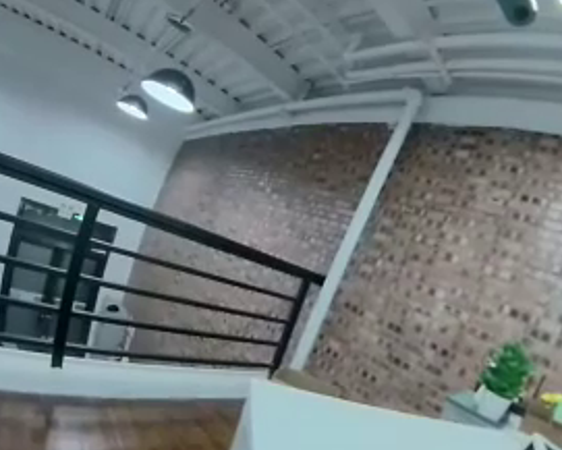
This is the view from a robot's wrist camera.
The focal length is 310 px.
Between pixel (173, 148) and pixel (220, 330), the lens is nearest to pixel (220, 330).
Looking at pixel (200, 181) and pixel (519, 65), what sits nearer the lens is pixel (519, 65).
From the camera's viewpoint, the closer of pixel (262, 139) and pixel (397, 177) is pixel (397, 177).
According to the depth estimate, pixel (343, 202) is 2.54 m from the camera.
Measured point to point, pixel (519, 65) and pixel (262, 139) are 2.96 m apart.
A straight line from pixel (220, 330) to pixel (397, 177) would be 2.26 m long.
